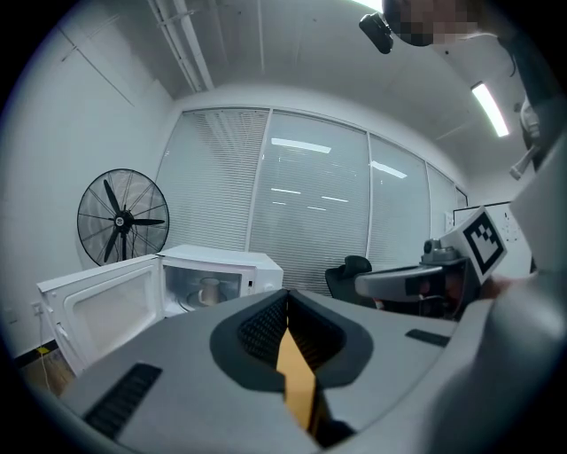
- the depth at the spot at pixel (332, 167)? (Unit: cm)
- 116.2 cm
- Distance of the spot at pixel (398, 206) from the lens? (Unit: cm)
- 121.0 cm
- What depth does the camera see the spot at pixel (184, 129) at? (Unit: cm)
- 105.7 cm
